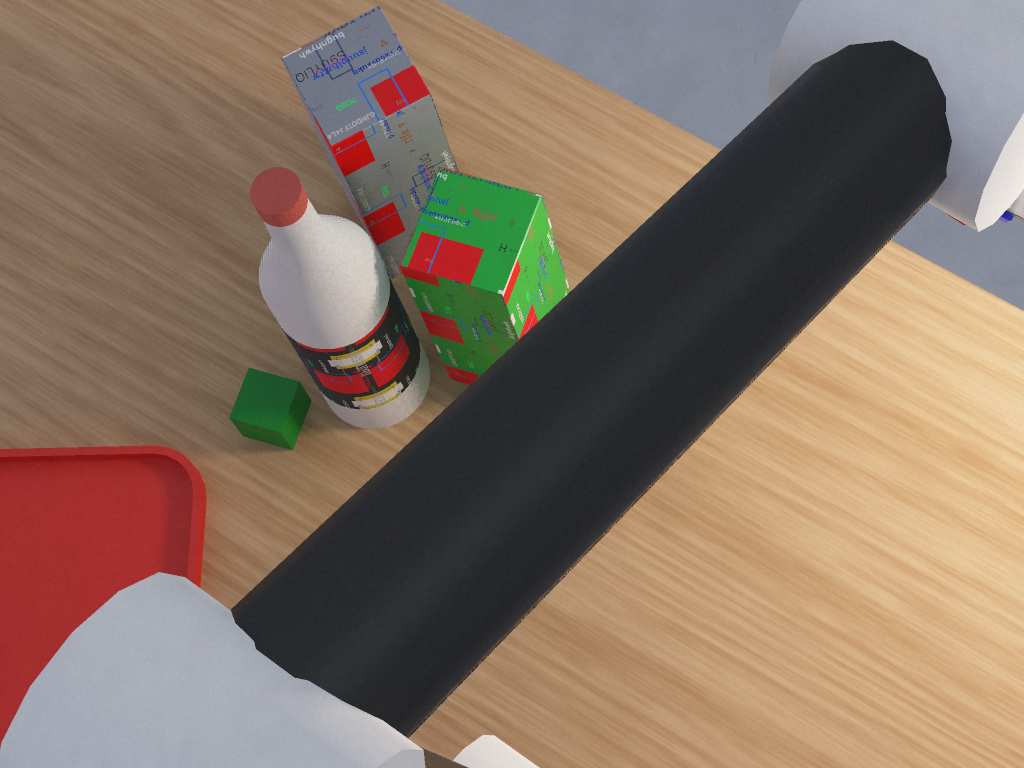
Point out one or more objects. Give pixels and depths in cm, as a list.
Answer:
- box [481, 269]: 138.8 cm
- bottle [338, 307]: 139.2 cm

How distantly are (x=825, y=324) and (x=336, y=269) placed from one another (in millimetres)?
366

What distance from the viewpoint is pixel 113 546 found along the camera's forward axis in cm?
156.5

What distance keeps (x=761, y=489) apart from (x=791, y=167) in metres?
0.631

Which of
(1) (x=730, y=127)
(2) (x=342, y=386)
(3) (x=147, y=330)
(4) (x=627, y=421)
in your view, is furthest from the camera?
(1) (x=730, y=127)

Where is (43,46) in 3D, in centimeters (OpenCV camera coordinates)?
(-35.2, -25.3, 171.8)

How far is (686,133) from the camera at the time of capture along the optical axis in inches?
63.78

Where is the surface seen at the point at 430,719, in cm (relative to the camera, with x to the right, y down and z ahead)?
(-5.3, 21.9, 149.6)

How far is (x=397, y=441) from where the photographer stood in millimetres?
1567

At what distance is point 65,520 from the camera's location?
1577 mm

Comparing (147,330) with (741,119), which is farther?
(741,119)

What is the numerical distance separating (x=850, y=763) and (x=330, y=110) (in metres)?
0.525

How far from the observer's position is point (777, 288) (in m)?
0.890

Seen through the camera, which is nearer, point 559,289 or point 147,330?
point 559,289

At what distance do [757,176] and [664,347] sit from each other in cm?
9.4

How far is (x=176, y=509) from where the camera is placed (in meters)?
1.569

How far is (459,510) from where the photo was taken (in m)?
0.804

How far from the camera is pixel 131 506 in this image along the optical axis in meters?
1.574
